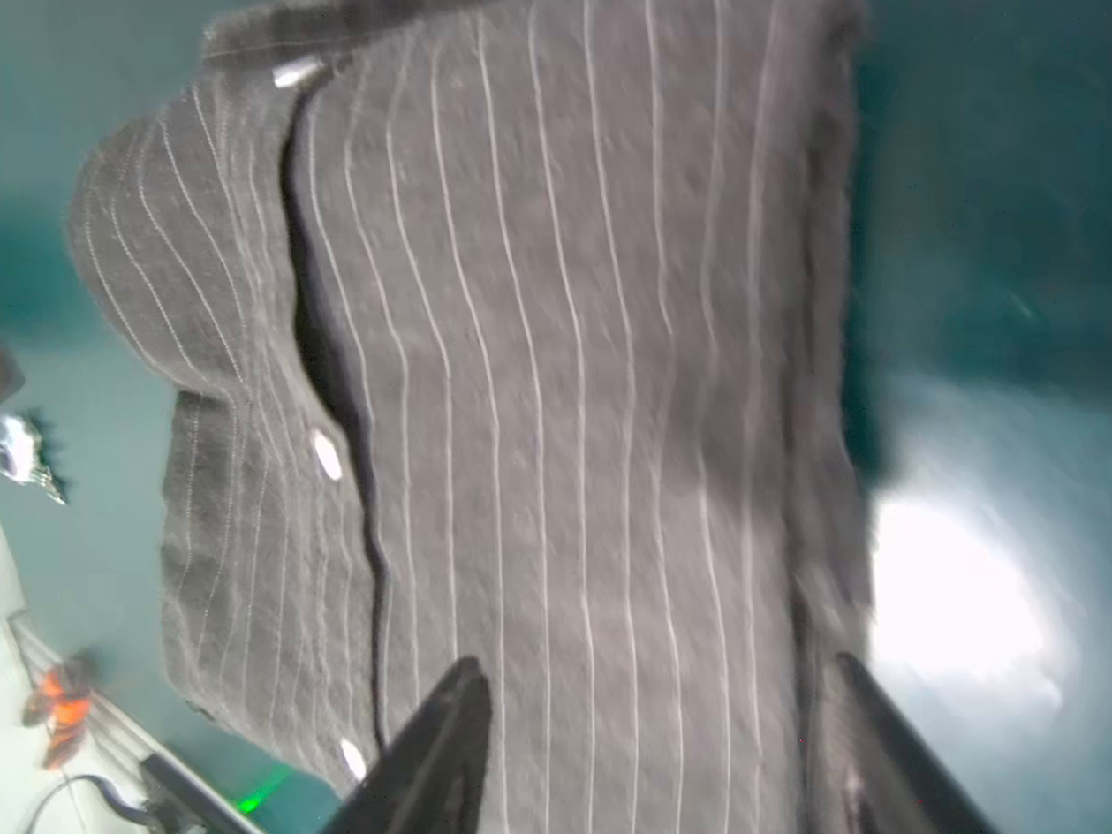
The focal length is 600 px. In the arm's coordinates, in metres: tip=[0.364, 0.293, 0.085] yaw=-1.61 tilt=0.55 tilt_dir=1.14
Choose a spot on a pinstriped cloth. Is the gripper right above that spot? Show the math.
Pinstriped cloth: at (487, 256)
Spot straight below the gripper: (695, 592)
Offset right in the image: about -0.047 m
Offset up in the image: about 0.059 m
Image right, in the arm's axes = (cos(yaw), sin(yaw)) = (cos(-1.61), sin(-1.61)) = (-0.039, -0.999)
Image up, in the arm's axes = (-sin(yaw), cos(yaw)) = (0.999, -0.039)
Move = offset right * image right + offset up * image up = -0.047 * (-0.039, -0.999) + 0.059 * (0.999, -0.039) = (0.061, 0.045) m
Goal = tip + move = (0.364, 0.293) + (0.061, 0.045) = (0.425, 0.338) m
Distance to move = sqrt(0.061^2 + 0.045^2) = 0.076 m
Lined up (within 0.02 m)? 0.076 >= 0.02, so no
